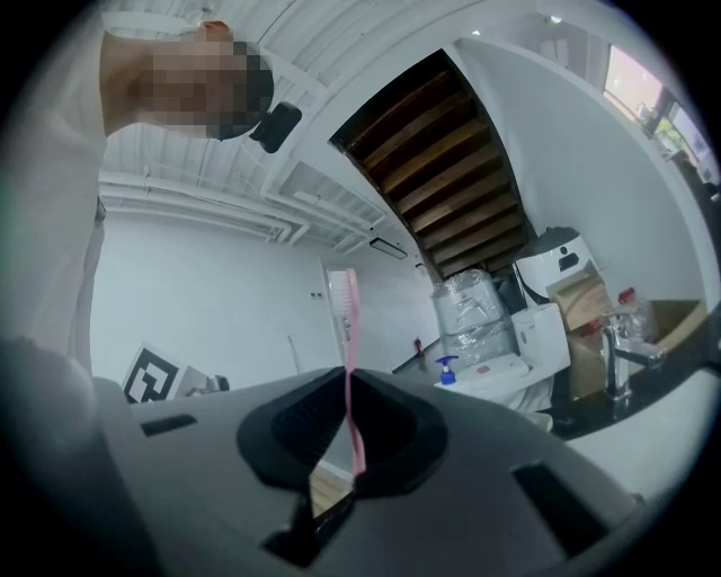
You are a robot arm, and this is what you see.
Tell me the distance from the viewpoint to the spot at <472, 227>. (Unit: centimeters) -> 159.0 centimeters
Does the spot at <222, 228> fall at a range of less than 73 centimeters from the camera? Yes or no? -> no
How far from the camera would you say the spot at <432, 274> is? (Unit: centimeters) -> 217.2 centimeters
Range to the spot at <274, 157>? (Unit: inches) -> 51.3 inches
